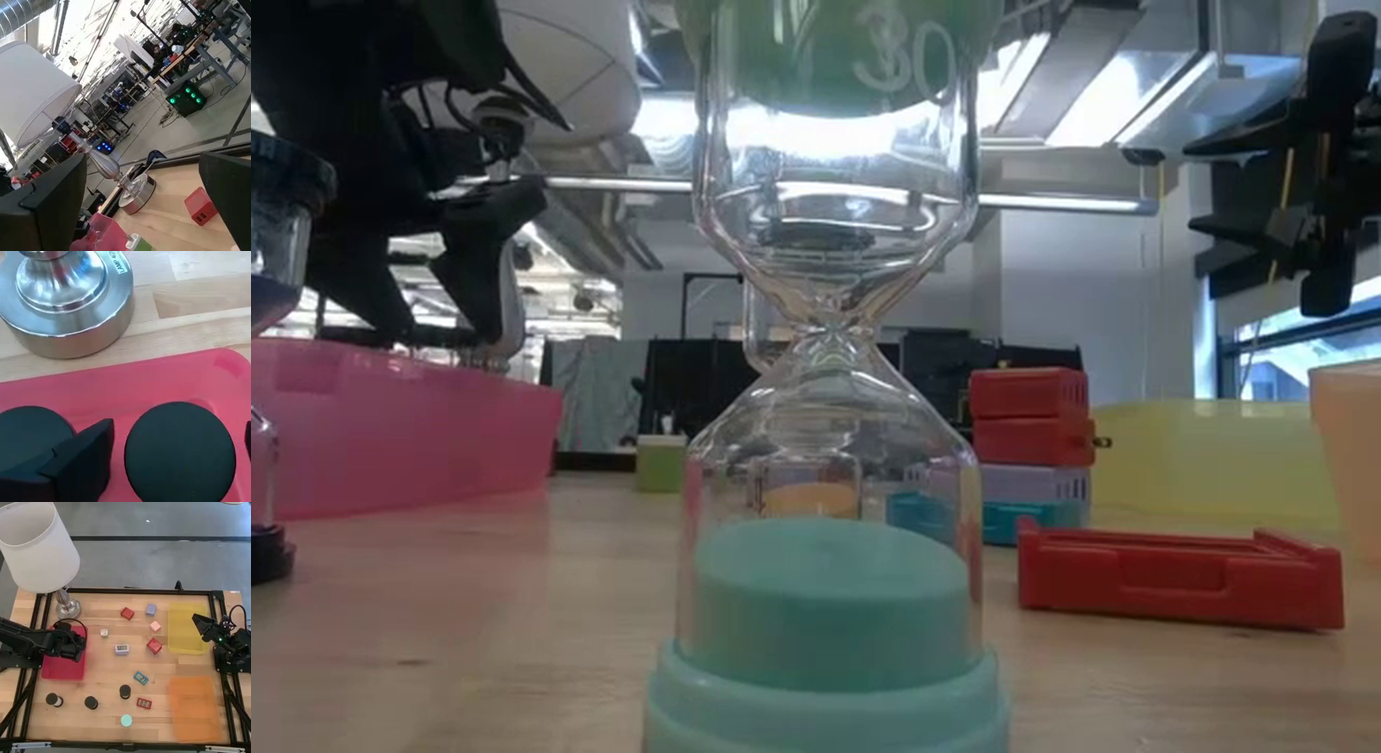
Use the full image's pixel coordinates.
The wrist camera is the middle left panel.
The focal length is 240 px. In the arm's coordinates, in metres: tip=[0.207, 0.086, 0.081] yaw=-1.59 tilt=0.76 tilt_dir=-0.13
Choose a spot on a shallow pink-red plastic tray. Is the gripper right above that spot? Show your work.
Shallow pink-red plastic tray: pixel (228, 379)
Spot straight below the gripper: (178, 429)
Offset right in the image: about 0.048 m
Offset up in the image: about 0.050 m
Image right, in the arm's axes = (cos(yaw), sin(yaw)) = (cos(-1.59), sin(-1.59)) = (-0.019, -1.000)
Image up, in the arm's axes = (-sin(yaw), cos(yaw)) = (1.000, -0.019)
Move = offset right * image right + offset up * image up = 0.048 * (-0.019, -1.000) + 0.050 * (1.000, -0.019) = (0.049, -0.049) m
Goal = tip + move = (0.207, 0.086) + (0.049, -0.049) = (0.256, 0.037) m
Distance to move = sqrt(0.049^2 + (-0.049)^2) = 0.069 m
Lined up (within 0.02 m)? 0.069 >= 0.02, so no
